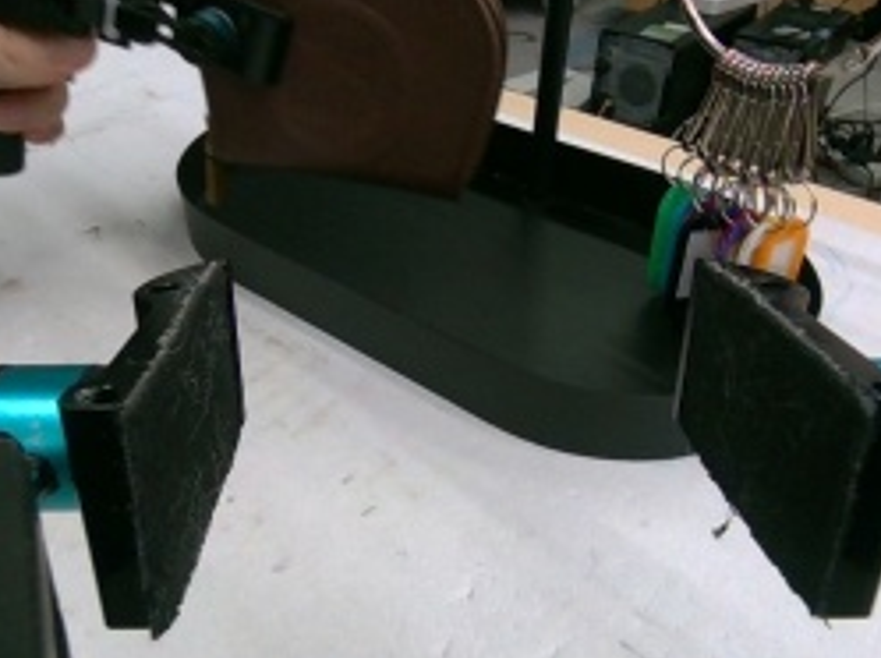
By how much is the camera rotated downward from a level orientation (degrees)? 38
